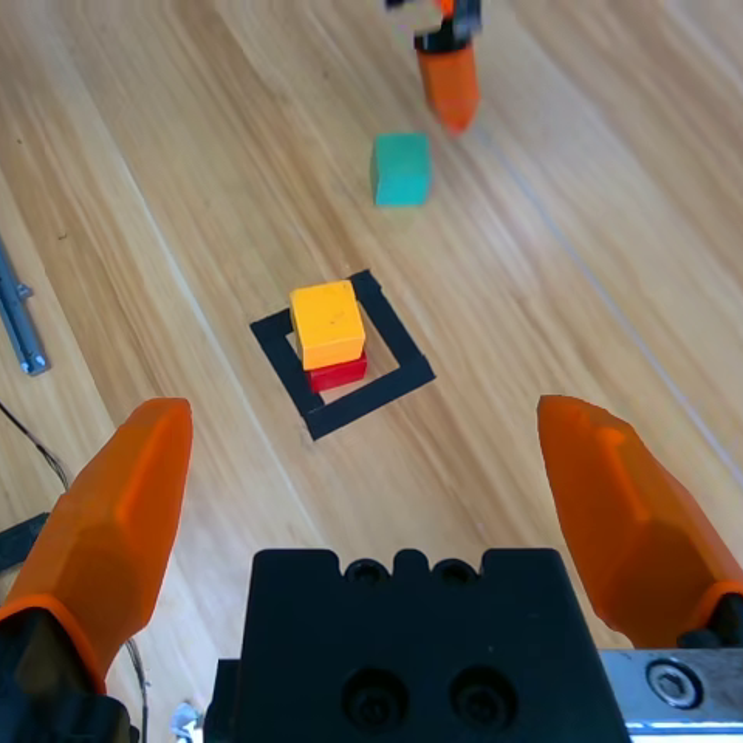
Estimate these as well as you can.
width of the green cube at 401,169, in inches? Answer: 1.8 in
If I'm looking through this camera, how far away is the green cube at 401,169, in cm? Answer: 45.9 cm
